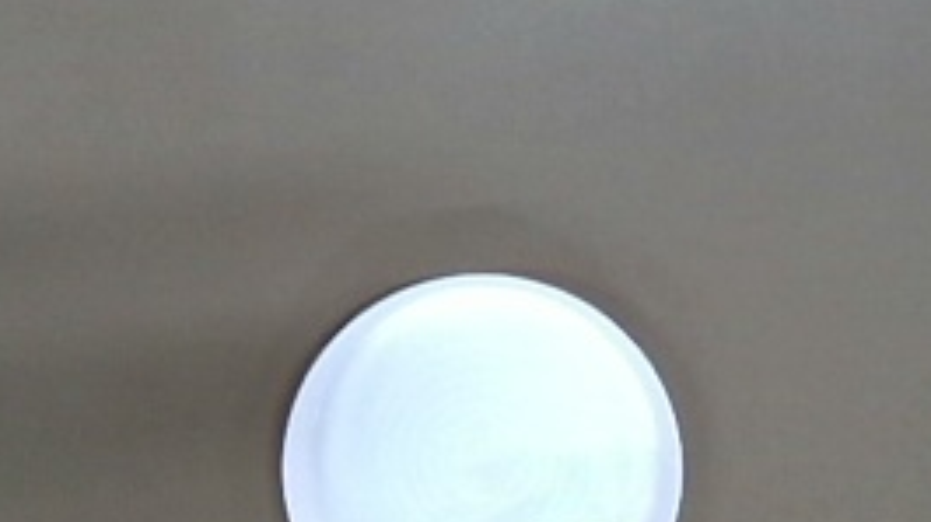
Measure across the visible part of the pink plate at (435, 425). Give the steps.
Actual size ≈ 18.5 cm
Opposite edges: (281, 471), (680, 471)
Apparent size = 680 - 281 = 399 px
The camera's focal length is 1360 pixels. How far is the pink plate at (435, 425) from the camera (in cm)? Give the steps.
Depth = focal length * actual size / apparent size = 1360 * 18.5 / 399 = 63.1 cm
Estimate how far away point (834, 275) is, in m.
0.632
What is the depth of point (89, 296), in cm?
63.9
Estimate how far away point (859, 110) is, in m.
0.627
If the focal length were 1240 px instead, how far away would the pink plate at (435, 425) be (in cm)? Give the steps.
Depth = focal length * actual size / apparent size = 1240 * 18.5 / 399 = 57.5 cm
